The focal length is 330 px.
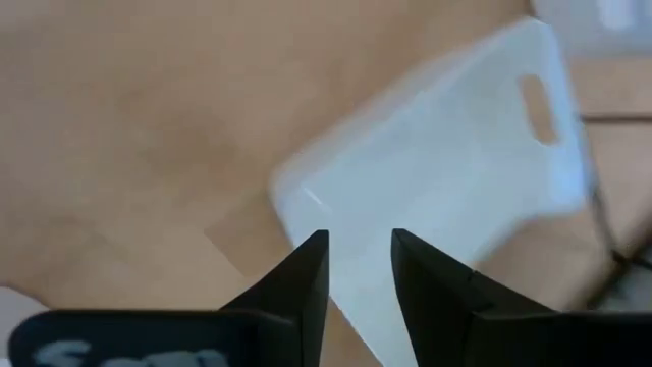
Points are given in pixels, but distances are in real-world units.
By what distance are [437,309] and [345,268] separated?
19.6 centimetres

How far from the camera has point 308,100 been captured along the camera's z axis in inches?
9.00

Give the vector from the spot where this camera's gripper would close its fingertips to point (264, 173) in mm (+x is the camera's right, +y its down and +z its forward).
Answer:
(-53, -28, 116)

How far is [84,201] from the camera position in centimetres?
18.6

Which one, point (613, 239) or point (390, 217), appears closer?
point (390, 217)

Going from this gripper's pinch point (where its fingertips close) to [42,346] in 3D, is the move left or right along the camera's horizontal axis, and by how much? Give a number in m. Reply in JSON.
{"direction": "left", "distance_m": 0.042}

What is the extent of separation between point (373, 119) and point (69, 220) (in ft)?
0.670

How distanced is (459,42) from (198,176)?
23.2 centimetres

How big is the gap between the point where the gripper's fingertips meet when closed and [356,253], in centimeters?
15.9

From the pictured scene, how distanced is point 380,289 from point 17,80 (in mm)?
271

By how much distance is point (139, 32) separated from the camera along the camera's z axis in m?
0.183

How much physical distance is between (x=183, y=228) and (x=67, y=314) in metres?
0.188

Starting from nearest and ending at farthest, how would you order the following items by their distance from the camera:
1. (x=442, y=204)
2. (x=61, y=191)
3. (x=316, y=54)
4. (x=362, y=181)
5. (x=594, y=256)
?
1. (x=61, y=191)
2. (x=316, y=54)
3. (x=362, y=181)
4. (x=442, y=204)
5. (x=594, y=256)

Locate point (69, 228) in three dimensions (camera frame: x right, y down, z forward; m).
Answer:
(-0.146, 0.024, 0.186)

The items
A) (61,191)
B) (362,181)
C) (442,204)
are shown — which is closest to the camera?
(61,191)

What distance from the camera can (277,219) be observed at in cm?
23.5

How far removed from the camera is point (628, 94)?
0.379m

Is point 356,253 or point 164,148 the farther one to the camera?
point 356,253

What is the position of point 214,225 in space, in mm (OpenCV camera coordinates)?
(-74, 25, 218)

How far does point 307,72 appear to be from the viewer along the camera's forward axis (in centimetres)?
22.5

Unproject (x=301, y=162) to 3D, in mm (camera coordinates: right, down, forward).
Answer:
(-18, -18, 233)

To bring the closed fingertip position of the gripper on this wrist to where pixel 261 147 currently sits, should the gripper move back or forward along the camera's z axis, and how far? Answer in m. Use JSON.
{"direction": "forward", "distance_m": 0.112}

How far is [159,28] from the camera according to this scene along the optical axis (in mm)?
186

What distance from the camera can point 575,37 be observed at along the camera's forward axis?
278mm

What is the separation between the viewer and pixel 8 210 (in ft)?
0.570

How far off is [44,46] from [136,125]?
0.181 ft

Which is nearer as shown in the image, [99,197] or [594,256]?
[99,197]
